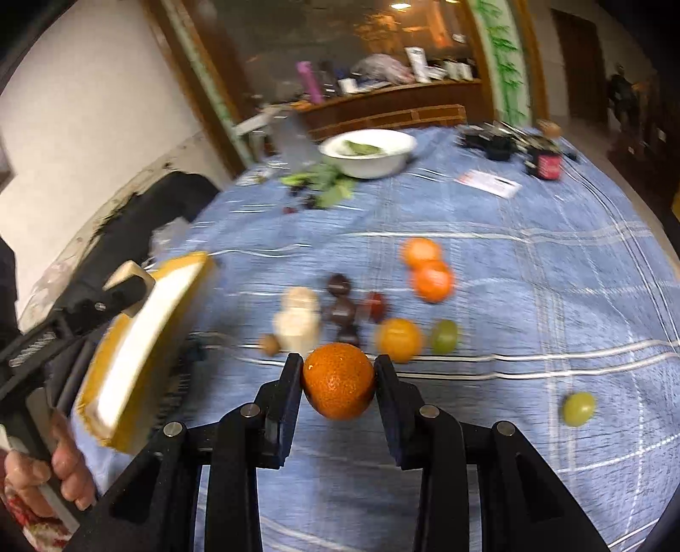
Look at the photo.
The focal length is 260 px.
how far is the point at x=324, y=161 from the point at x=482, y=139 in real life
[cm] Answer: 31.7 cm
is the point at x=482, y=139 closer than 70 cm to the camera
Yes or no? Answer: Yes
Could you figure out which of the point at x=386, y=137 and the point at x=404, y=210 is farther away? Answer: The point at x=386, y=137
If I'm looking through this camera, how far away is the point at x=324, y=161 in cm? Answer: 49.6 cm
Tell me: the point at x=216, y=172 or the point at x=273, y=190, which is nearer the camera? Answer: The point at x=273, y=190
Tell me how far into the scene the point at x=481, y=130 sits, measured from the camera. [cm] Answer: 32.6 cm
